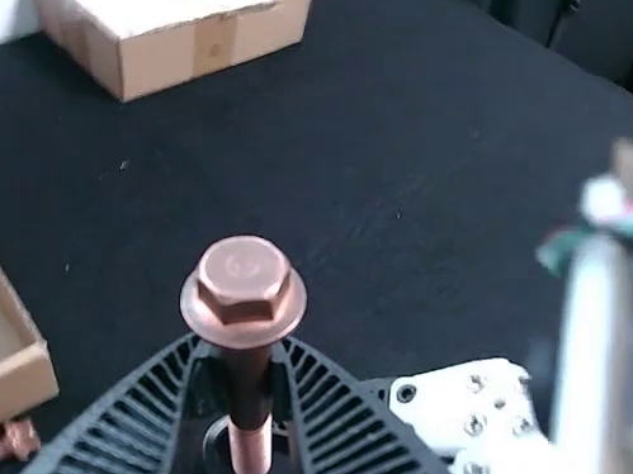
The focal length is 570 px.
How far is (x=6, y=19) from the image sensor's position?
489mm

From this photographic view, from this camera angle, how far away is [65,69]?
477 mm

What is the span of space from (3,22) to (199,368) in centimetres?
49.4

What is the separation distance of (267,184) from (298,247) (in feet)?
0.205

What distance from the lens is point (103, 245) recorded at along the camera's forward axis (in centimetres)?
35.6

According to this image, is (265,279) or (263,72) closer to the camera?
(265,279)

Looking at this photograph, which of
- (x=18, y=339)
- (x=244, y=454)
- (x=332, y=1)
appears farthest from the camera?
(x=332, y=1)

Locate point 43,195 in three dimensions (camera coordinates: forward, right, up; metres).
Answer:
(0.377, -0.180, 0.027)

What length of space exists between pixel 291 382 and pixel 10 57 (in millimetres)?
484

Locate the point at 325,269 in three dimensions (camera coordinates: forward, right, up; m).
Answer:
(0.372, 0.006, -0.021)

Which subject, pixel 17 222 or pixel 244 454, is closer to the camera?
pixel 244 454

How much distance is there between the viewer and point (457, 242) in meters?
0.409

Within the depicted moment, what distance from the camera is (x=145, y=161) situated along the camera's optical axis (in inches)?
16.30

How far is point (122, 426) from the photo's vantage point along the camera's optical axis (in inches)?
3.70

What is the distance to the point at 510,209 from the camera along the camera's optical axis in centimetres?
44.2

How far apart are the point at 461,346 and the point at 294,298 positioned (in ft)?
0.862

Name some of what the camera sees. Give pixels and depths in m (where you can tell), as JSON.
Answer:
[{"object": "copper bolt", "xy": [244, 294], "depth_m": 0.096}, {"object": "black sleeve", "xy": [218, 440]}]

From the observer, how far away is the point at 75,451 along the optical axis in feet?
0.283
